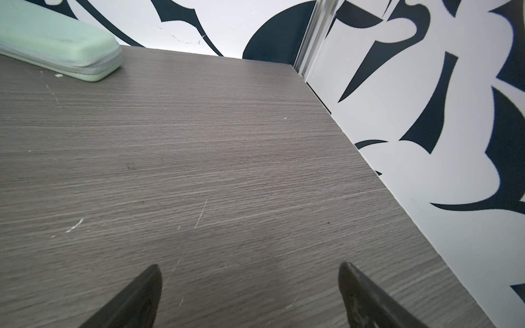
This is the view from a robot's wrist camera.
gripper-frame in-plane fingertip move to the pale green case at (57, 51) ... left 9.0in / up 3.9in
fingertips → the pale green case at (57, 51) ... 12.3in
